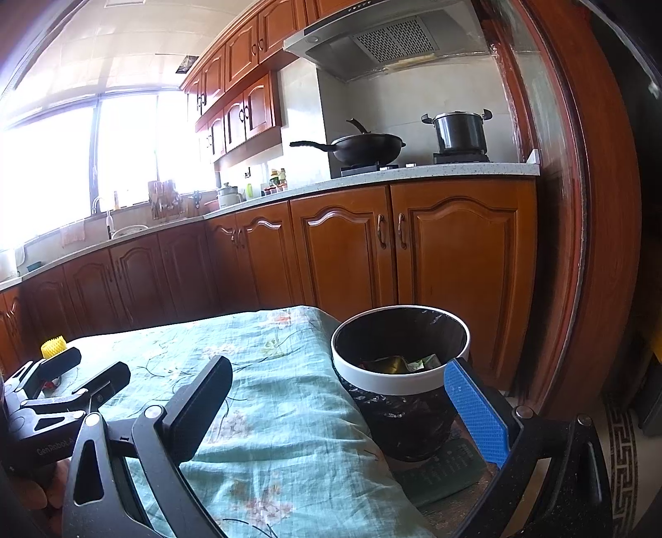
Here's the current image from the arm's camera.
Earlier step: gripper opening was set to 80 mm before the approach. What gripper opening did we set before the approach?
The gripper opening was set to 80 mm.
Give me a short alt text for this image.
Gripper view of a wood-cabinet kitchen
Relative to the camera, is the point at (530, 212) farther off than the point at (447, 468)? (Y/N)
Y
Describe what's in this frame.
A kitchen with brown wooden cabinets, cookware on the stove under a range hood, and black gripper jaws in front of a light blue floral cloth and a lined bin.
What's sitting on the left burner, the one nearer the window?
A black wok-style pan
Need the closer of the bin at (400, 364) and the point at (402, 84) to the camera. Answer in a sentence.
Of the point at (402, 84) and the bin at (400, 364), the one nearer the lens is the bin at (400, 364).
